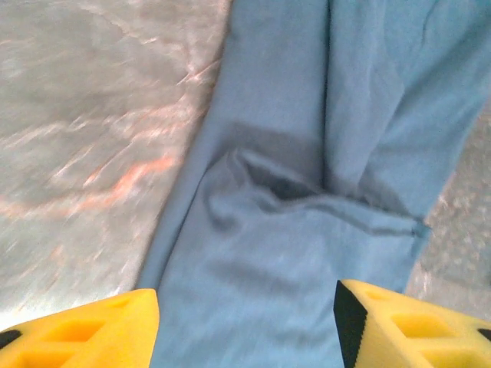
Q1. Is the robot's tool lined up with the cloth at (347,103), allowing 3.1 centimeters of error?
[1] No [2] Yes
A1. 1

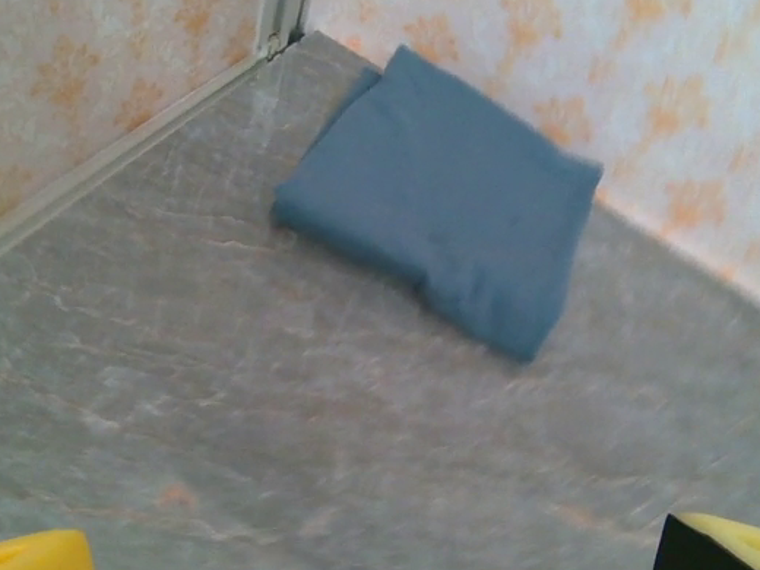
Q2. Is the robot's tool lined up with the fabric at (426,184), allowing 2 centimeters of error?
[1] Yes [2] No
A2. 2

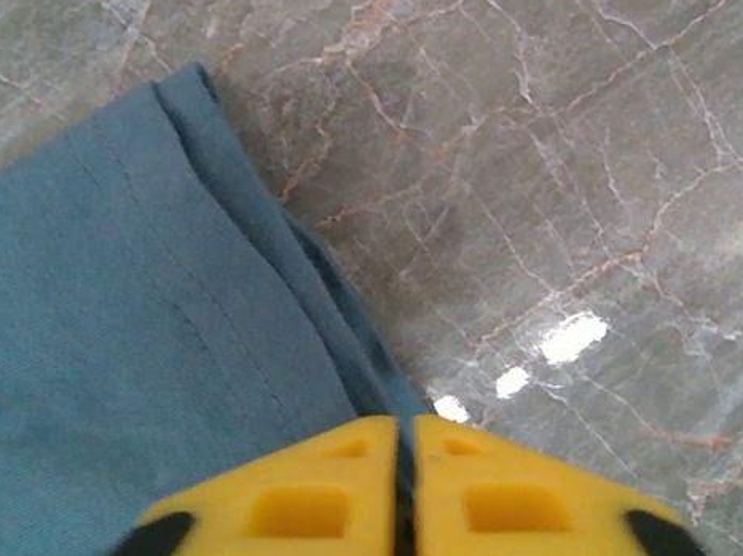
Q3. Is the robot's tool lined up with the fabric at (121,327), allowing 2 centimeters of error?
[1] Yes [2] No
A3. 2

